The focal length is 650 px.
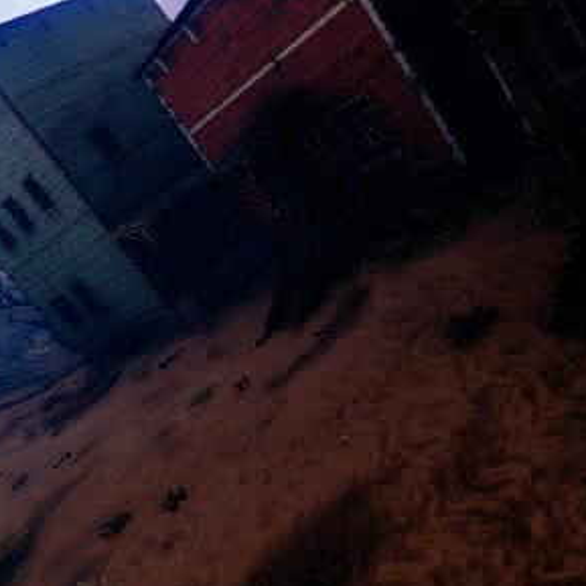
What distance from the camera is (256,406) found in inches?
470

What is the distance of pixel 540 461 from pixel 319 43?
34.1 feet

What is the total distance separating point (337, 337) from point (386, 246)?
3.17 m

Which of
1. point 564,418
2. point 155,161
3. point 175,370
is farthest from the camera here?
point 155,161

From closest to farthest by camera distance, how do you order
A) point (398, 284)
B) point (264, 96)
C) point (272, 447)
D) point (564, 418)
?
point (564, 418) < point (272, 447) < point (398, 284) < point (264, 96)

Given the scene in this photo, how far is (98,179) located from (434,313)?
14.7 m

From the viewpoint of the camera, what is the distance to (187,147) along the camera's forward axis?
79.5 ft

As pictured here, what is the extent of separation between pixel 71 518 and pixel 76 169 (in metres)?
12.0

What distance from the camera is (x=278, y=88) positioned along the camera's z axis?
15.3m

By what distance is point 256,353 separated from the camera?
14518 millimetres

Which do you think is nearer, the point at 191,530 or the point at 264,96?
the point at 191,530

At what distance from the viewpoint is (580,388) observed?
22.0ft

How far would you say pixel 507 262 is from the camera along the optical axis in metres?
9.88

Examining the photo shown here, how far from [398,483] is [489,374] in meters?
1.82

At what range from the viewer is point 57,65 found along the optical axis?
21564 mm

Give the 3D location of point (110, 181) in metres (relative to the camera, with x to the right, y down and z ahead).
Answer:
(-6.07, -3.76, 21.73)

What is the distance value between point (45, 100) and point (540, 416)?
1924 centimetres

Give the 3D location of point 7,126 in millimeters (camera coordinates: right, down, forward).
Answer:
(-9110, -5347, 20852)

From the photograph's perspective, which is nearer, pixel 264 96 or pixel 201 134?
pixel 264 96

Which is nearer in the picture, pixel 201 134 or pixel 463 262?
pixel 463 262

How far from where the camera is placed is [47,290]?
25.9m

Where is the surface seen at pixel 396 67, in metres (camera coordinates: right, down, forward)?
(2.07, -4.51, 12.87)

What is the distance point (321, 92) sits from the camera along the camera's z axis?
14.5 m
